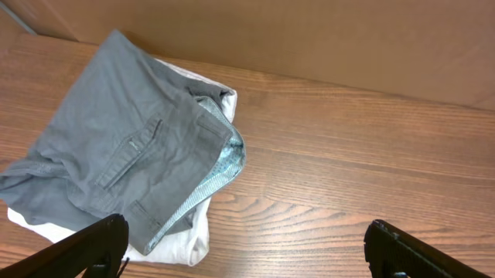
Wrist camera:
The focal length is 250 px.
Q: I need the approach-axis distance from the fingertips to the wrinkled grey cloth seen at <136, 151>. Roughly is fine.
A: Approximately 23 cm
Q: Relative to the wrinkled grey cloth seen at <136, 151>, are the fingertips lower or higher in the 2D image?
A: Lower
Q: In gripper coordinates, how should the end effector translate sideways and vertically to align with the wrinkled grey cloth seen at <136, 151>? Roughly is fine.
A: Left by 15 cm, down by 9 cm
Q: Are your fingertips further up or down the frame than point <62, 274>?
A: Up
